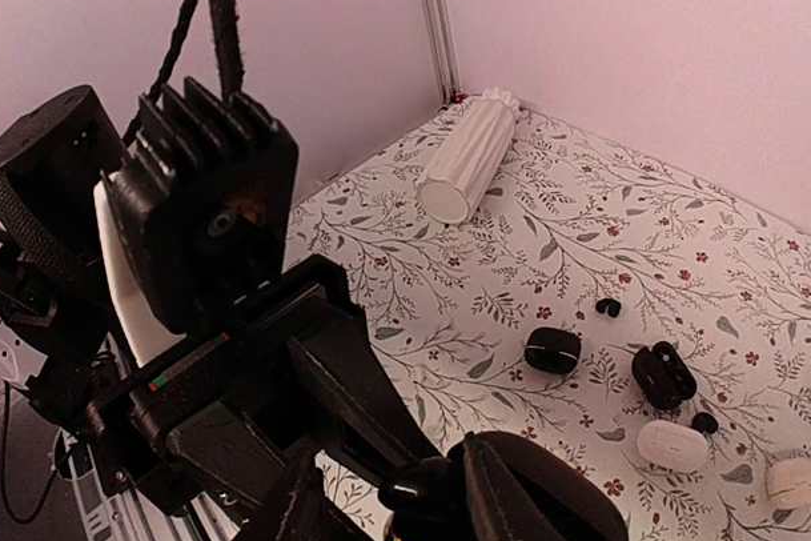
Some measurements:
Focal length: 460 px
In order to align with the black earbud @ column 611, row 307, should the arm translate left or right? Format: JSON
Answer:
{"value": "right"}
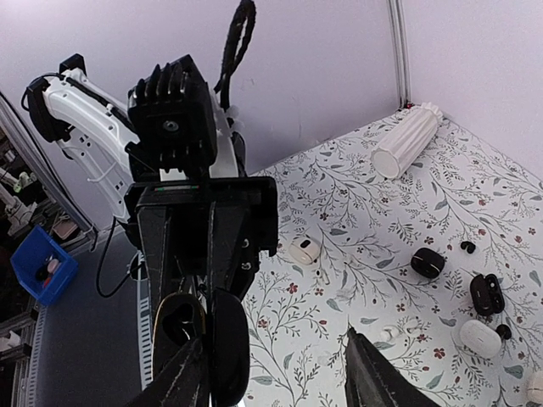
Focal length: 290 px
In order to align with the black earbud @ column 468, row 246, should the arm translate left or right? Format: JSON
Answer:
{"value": "right"}
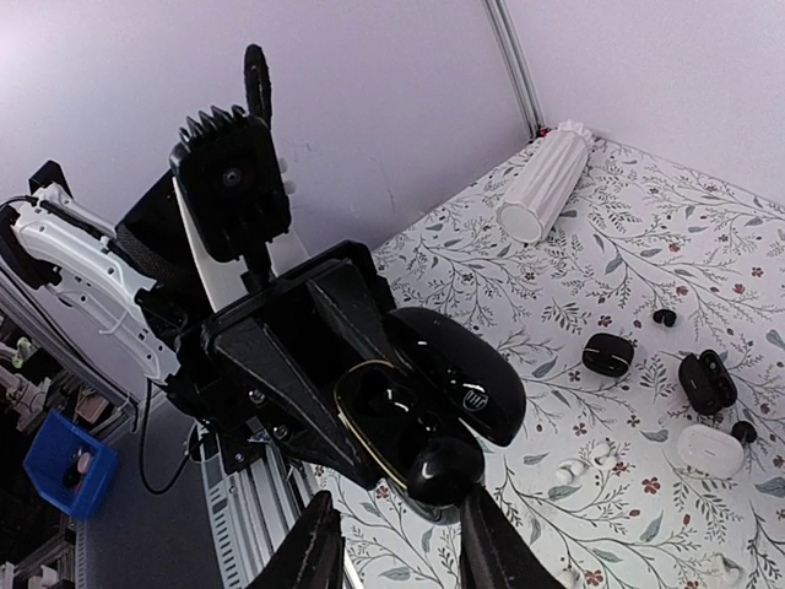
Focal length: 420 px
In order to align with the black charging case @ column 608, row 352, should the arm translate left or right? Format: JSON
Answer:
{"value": "right"}
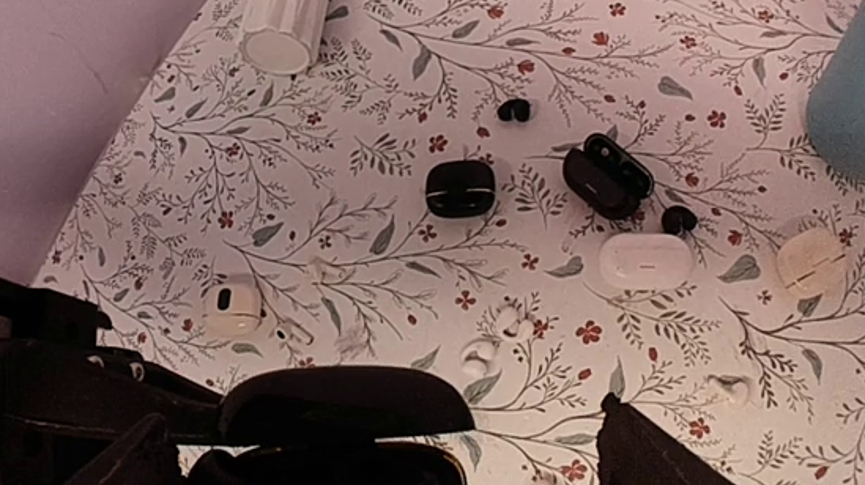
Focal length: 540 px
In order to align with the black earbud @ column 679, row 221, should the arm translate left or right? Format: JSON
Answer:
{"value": "right"}
